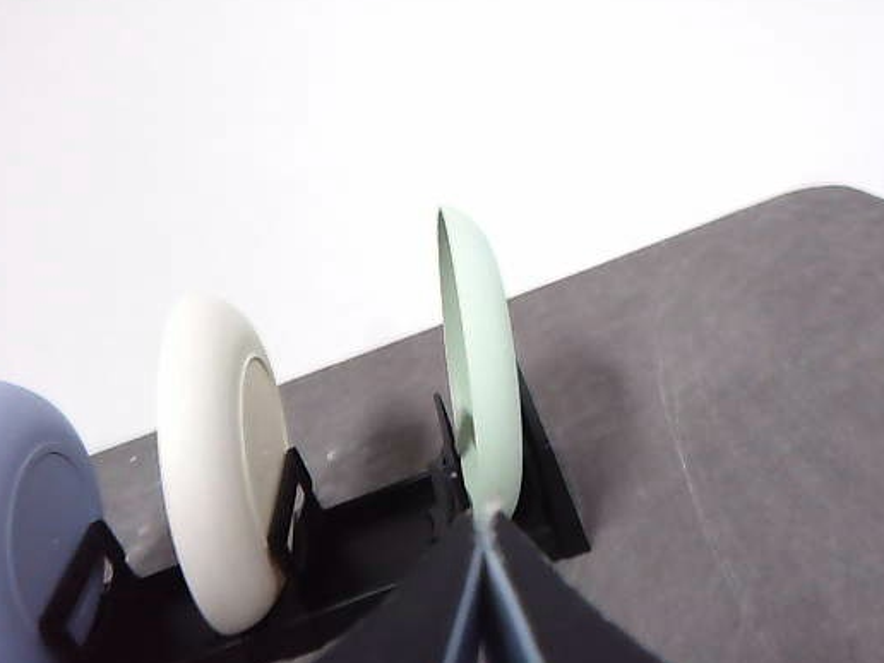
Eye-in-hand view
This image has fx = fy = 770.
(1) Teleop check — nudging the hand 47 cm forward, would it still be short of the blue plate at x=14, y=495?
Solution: No.
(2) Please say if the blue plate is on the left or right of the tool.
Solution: Should be left.
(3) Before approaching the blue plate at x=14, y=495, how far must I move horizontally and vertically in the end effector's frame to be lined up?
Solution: The gripper should go 25.5 cm to the left and 13.7 cm down.
